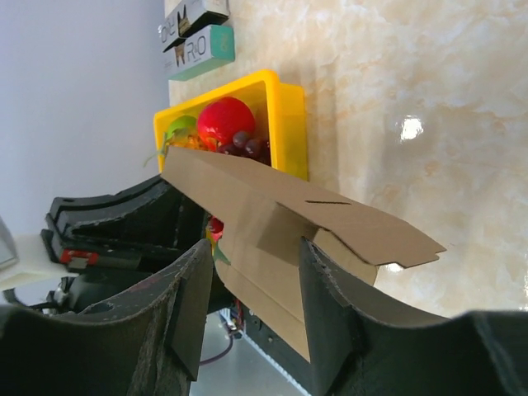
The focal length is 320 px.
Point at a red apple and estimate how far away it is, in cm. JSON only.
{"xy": [228, 115], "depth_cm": 41.1}
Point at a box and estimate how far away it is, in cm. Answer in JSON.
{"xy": [208, 49], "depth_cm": 47.2}
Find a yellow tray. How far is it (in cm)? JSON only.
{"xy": [275, 102], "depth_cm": 34.7}
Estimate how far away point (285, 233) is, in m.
0.16
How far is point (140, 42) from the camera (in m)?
0.69
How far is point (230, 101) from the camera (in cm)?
42.1
